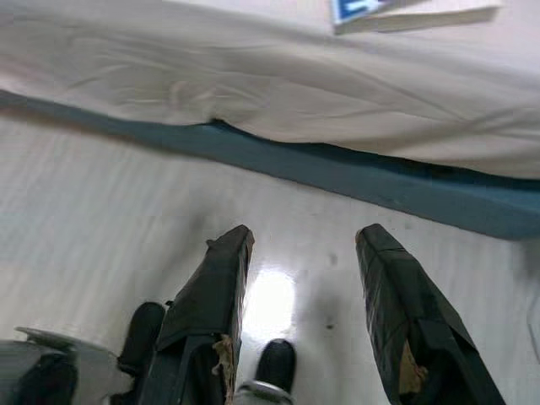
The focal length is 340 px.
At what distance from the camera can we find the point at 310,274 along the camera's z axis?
0.674 meters

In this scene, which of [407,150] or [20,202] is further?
[20,202]

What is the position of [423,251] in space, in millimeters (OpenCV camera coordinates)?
(303, 109, 678)

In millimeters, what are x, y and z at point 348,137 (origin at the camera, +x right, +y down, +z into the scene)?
(94, -73, 419)

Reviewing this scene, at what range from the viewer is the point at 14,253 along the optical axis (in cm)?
70.6

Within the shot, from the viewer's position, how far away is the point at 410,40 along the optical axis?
0.307 m

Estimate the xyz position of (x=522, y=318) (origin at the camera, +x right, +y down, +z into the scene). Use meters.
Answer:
(0.475, 0.231, 0.639)

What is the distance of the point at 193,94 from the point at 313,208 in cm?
36.6

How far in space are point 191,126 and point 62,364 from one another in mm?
363

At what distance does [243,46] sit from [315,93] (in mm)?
90

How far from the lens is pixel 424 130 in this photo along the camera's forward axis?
375 millimetres

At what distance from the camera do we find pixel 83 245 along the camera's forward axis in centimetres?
70.7

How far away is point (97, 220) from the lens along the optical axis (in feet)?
2.373

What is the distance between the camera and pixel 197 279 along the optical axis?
0.077 m

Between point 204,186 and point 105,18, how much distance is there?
1.342ft

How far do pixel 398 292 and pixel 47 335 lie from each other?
1.366 ft

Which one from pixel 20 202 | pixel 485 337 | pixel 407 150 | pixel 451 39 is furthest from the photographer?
pixel 20 202

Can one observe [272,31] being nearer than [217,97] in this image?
Yes

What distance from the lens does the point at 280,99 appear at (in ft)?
1.296

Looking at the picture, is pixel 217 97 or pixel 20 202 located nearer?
pixel 217 97

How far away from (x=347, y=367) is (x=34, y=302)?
24.71 inches

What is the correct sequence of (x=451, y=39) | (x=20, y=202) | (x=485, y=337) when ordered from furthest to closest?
(x=20, y=202) → (x=485, y=337) → (x=451, y=39)

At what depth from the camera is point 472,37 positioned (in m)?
0.308
